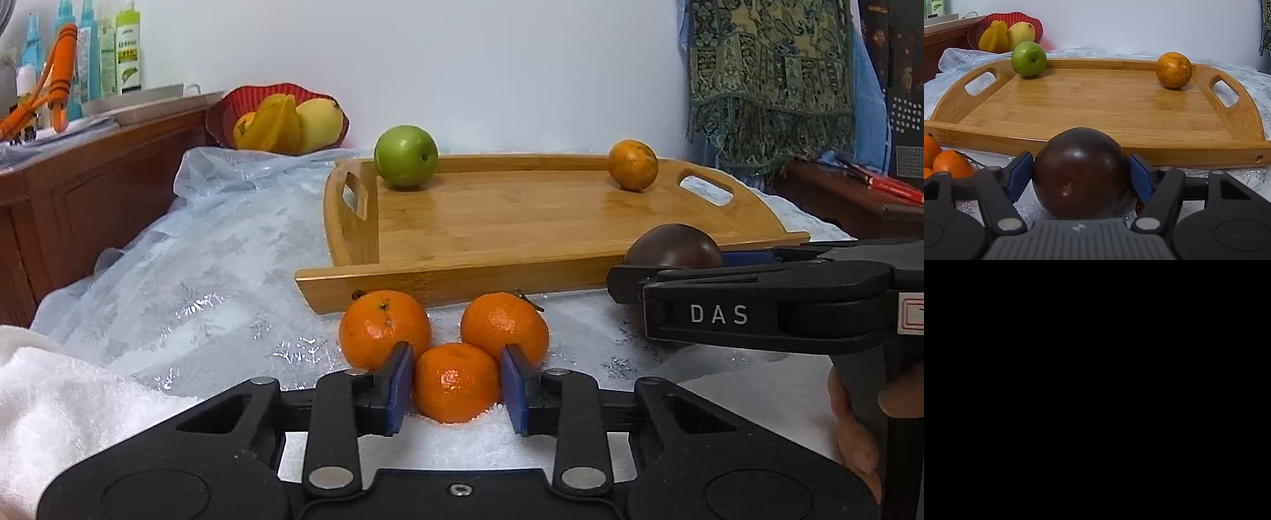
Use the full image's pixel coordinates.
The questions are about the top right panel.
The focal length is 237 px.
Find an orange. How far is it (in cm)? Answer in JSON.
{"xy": [1173, 70], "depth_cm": 29.6}
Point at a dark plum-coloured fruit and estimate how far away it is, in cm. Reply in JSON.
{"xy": [1081, 173], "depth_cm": 11.2}
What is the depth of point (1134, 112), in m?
0.262
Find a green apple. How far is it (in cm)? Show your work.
Pixel: (1029, 59)
Endpoints: (1016, 72), (1041, 47)
Size in pixels = √((1041 - 1016)² + (72 - 47)²) = 35 px
Real size ≈ 5.7 cm
Depth = focal length · real size / size in pixels = 237 · 5.7 / 35 = 38.6 cm
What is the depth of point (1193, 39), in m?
0.665
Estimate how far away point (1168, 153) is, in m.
0.170
